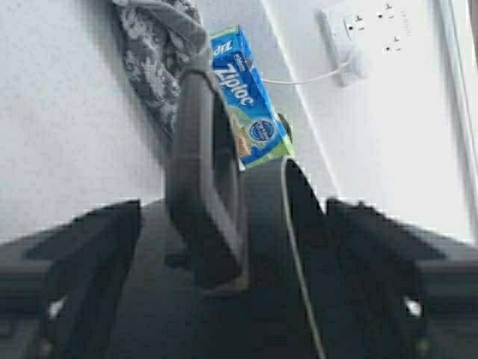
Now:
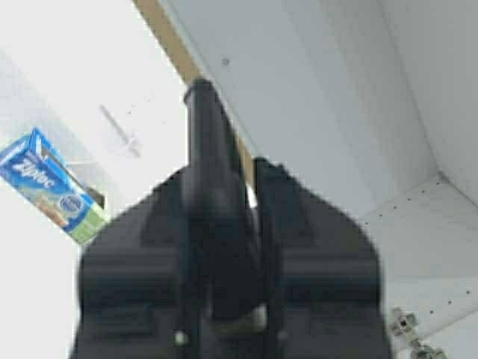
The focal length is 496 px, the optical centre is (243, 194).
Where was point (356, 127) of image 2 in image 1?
out of view
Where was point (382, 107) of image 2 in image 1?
out of view
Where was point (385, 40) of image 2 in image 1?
out of view
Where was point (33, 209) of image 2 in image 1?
hidden
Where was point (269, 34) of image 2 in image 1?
out of view
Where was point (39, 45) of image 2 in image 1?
out of view
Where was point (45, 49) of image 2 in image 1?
out of view
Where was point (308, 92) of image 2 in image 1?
out of view
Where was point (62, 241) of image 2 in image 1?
hidden
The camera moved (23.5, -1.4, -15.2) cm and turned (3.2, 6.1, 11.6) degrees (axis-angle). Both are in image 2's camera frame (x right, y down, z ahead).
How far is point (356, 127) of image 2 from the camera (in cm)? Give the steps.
In image 1: out of view, so can't triangulate
Depth by eye ≈ 93.1 cm
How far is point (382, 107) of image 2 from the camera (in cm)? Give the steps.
In image 1: out of view, so can't triangulate
Depth by eye ≈ 92.6 cm
